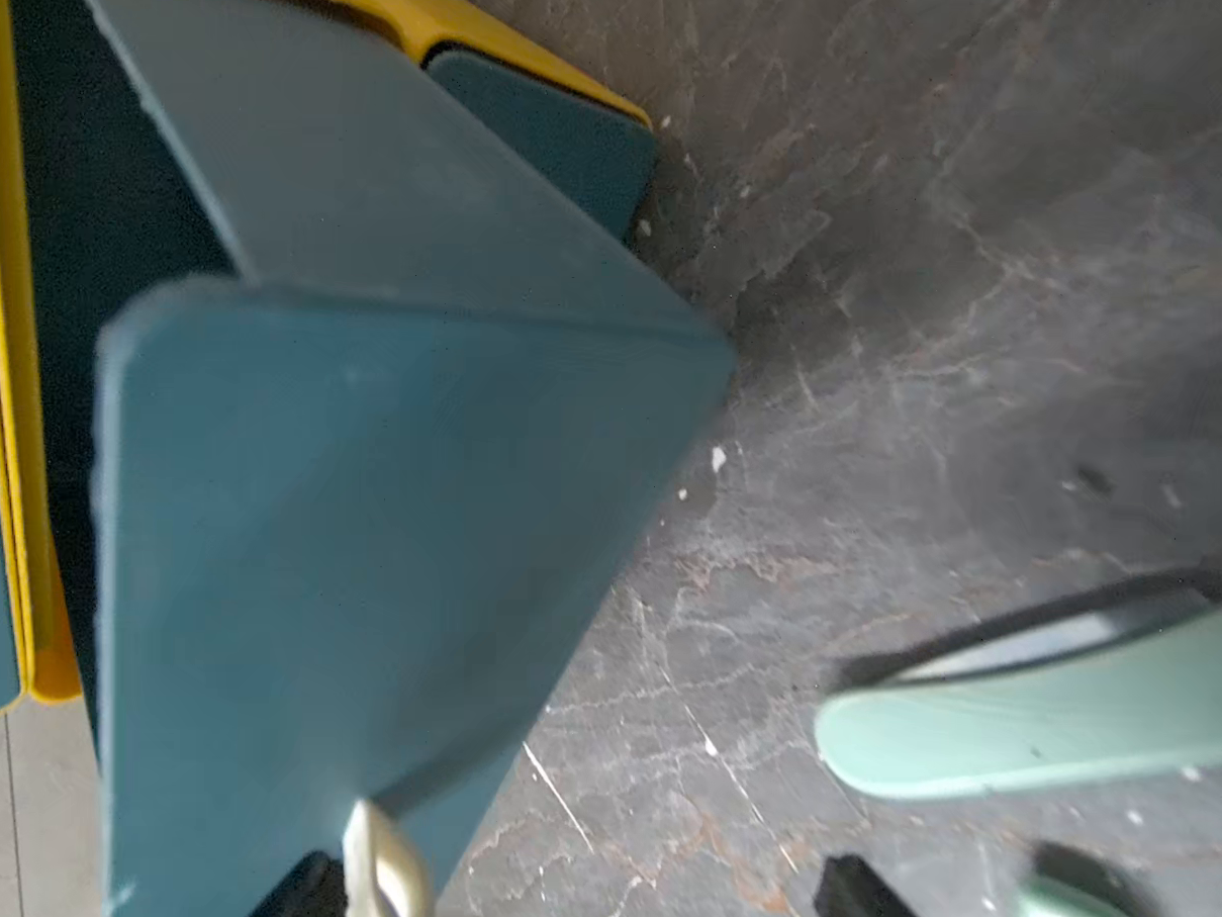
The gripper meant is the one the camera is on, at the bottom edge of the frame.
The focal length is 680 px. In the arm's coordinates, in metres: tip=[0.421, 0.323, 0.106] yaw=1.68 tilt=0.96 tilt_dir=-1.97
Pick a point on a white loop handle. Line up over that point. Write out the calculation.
White loop handle: pixel (386, 876)
Going straight down, the gripper lands at: (888, 738)
Gap right in the picture: about -0.029 m
Gap up in the picture: about -0.006 m
Picture right, in the arm's axes = (cos(yaw), sin(yaw)) = (cos(1.68), sin(1.68)) = (-0.109, 0.994)
Picture up, in the arm's axes = (-sin(yaw), cos(yaw)) = (-0.994, -0.109)
Move = gap right * picture right + gap up * picture up = -0.029 * (-0.109, 0.994) + (-0.006) * (-0.994, -0.109) = (0.009, -0.028) m
New position = tip + move = (0.421, 0.323) + (0.009, -0.028) = (0.430, 0.295) m
Length of the move = sqrt(0.009^2 + (-0.028)^2) = 0.029 m
Lined up before moving (within 0.02 m)? 0.029 >= 0.02, so no
